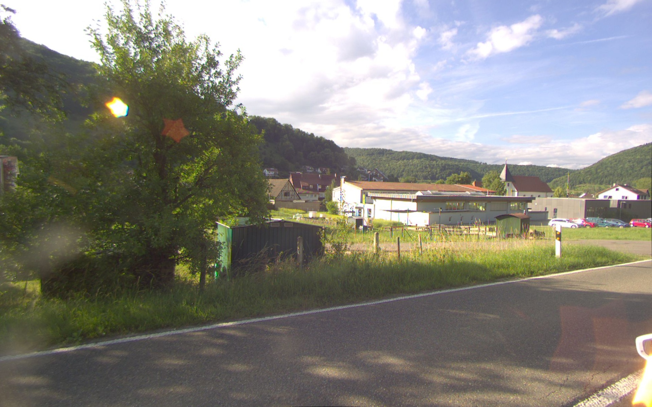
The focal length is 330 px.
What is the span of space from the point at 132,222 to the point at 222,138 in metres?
2.28

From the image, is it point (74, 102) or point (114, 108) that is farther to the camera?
point (114, 108)

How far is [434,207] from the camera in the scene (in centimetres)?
5939

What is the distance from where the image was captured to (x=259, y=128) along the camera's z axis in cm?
779

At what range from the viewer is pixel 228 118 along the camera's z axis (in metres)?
6.61

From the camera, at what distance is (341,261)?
23.3ft

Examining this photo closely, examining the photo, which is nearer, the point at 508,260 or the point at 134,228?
the point at 134,228

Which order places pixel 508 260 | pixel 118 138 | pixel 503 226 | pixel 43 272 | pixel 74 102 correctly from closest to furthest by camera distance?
pixel 74 102 → pixel 118 138 → pixel 43 272 → pixel 508 260 → pixel 503 226

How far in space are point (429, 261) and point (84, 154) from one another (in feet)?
22.6

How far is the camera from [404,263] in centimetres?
680

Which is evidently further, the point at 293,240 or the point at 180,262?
the point at 293,240

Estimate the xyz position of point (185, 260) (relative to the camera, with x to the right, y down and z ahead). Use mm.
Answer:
(-2867, 1057, 6685)

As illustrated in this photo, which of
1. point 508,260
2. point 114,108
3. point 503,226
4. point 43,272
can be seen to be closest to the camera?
point 114,108

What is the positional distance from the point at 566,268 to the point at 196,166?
921cm

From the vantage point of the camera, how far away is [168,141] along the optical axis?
6.24m

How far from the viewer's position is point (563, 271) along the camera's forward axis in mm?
7871

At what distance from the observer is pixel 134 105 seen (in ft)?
19.7

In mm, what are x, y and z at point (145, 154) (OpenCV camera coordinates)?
(-3671, -987, 6717)

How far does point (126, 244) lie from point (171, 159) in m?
1.84

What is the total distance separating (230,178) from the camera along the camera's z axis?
226 inches

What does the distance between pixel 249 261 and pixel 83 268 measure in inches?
122

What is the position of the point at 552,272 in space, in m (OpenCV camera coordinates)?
(5.25, 1.50, 7.84)

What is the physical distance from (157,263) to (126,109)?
276cm
